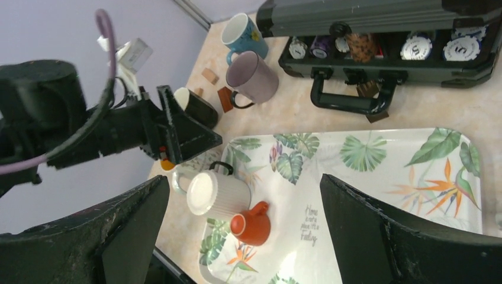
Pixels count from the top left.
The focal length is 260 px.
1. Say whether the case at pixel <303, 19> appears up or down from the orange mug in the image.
up
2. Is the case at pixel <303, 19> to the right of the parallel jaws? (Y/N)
Y
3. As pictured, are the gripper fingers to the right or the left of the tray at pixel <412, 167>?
left
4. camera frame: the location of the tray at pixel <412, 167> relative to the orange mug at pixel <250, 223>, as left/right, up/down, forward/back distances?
right by 23.1 centimeters; up by 10.2 centimeters; back by 7.6 centimeters
